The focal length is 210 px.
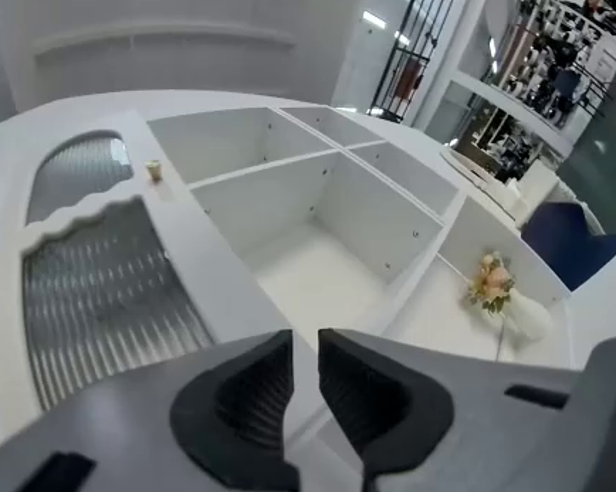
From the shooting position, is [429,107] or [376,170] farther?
[429,107]

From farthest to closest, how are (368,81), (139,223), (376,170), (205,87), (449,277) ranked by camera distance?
(368,81)
(205,87)
(449,277)
(376,170)
(139,223)

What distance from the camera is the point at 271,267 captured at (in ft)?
1.748

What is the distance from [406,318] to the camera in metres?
0.546

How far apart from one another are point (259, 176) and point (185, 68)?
4.844 metres

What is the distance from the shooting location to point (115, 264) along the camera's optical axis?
17.3cm

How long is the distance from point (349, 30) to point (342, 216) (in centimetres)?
601.9

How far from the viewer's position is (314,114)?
2.482 ft

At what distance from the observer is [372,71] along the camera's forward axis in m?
4.645

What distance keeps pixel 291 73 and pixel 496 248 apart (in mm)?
5901

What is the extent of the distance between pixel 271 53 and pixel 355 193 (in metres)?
5.436

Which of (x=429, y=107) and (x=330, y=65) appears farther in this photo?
(x=330, y=65)

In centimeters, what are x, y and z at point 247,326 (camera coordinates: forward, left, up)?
(17.8, 5.2, -7.1)

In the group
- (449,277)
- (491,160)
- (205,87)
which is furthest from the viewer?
(491,160)

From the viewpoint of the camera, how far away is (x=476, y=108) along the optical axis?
404.5 centimetres

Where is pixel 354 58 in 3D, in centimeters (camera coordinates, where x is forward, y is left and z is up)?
(426.8, -123.3, 478.2)

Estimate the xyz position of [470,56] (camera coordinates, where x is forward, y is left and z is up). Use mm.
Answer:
(2148, -2638, 2942)

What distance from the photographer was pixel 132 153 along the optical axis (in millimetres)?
270

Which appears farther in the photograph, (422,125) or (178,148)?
(422,125)

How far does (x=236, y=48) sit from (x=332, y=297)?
530.0cm

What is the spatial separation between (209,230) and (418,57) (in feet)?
15.659

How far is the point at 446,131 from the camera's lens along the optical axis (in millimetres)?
4140

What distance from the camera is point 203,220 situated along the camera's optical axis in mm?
232
